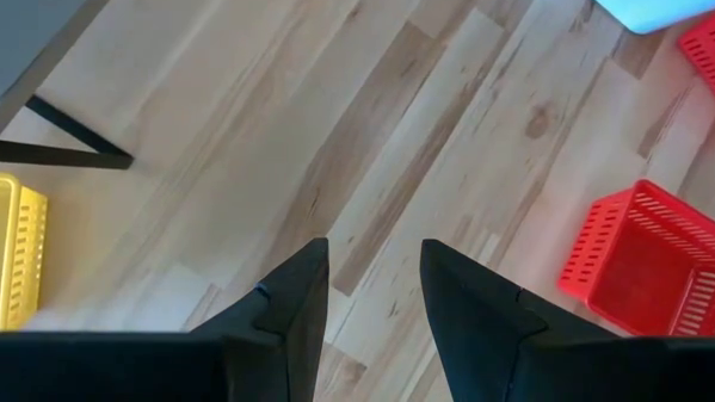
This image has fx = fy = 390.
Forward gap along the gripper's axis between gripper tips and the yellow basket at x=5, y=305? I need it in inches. 4.0 inches
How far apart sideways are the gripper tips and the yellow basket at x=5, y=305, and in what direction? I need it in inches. left 8.7 inches
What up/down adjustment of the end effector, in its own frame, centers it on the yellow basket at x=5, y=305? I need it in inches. down 3.6 inches
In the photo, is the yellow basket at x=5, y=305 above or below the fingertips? below
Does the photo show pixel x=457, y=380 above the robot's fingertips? no
